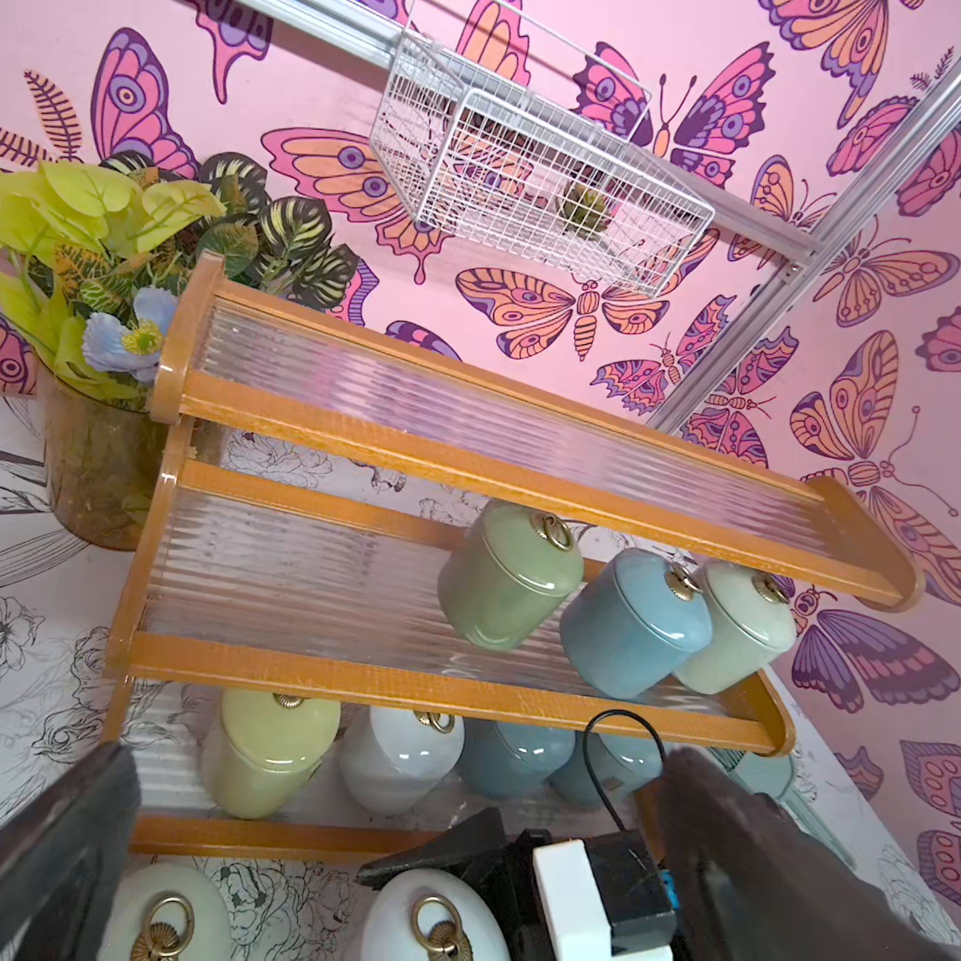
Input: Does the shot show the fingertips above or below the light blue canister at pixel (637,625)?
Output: below
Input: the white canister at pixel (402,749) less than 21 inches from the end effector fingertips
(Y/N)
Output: Y
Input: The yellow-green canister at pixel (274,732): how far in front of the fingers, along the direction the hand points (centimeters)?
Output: about 16.6 centimeters
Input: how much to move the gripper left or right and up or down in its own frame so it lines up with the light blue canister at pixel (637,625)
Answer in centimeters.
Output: 15.4 centimeters to the right, then 15.4 centimeters down
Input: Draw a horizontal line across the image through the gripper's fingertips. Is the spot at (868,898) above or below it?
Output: below
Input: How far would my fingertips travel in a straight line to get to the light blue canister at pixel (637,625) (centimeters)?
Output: about 30.0 centimeters
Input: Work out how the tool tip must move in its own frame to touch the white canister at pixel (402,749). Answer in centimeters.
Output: 0.1 centimeters to the right, then 23.9 centimeters down, then 18.7 centimeters forward
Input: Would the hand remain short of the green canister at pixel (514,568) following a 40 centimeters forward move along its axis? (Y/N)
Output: N
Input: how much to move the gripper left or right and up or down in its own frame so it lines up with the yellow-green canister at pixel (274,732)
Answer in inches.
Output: 3.1 inches to the left, then 7.7 inches down
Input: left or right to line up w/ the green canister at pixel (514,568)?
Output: right
